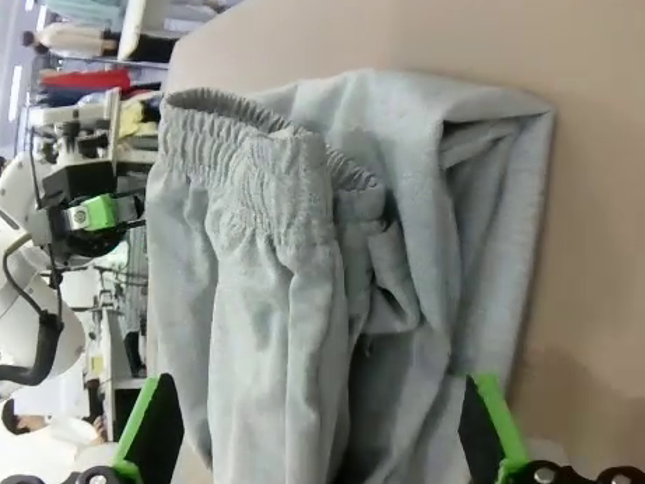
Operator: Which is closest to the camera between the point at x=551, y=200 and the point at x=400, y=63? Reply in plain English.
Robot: Looks like the point at x=551, y=200.
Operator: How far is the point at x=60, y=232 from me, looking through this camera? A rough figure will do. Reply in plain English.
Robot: The point at x=60, y=232 sits about 15 inches away.
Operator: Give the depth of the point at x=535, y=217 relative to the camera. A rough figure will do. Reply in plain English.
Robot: Maybe 6 inches.
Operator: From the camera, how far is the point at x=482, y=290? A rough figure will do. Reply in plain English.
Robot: Roughly 7 inches from the viewpoint.
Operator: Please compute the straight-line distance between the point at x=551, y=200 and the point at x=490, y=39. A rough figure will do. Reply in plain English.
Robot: I'd say 3 inches.
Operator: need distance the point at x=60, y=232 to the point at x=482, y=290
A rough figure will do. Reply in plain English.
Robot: I get 14 inches.
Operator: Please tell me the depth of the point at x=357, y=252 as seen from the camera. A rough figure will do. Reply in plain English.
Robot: Around 7 inches.
